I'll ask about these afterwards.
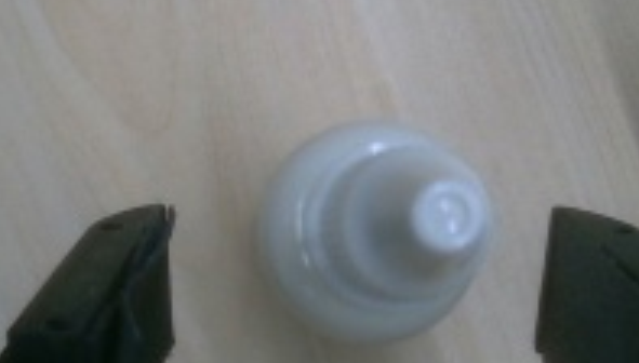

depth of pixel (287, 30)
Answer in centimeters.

14.8

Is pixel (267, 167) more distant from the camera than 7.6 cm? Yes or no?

yes

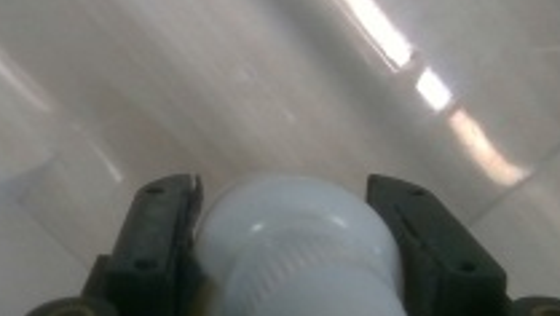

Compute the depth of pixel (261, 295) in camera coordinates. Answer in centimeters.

7.4

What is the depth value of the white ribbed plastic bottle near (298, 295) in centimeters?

7.1

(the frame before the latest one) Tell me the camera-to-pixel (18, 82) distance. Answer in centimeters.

14.1

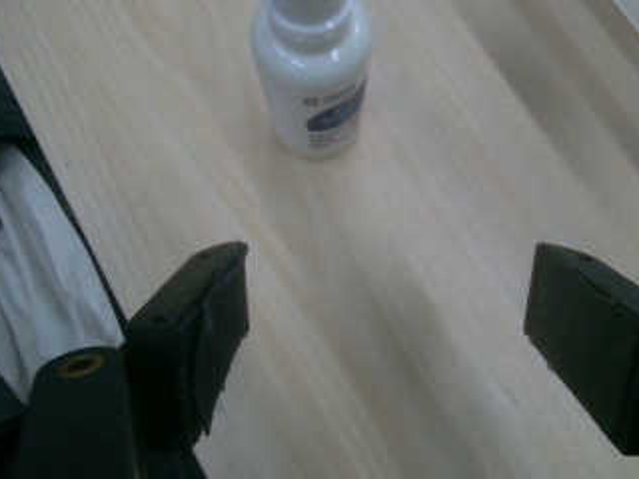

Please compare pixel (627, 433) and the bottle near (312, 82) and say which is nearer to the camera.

pixel (627, 433)

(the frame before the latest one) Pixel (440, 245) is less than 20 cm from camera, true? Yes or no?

yes

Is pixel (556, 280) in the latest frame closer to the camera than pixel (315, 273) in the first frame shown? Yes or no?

yes

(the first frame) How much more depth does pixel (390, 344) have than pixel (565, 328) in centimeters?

4.8

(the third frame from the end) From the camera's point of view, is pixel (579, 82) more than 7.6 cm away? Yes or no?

yes

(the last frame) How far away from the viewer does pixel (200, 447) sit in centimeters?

13.8

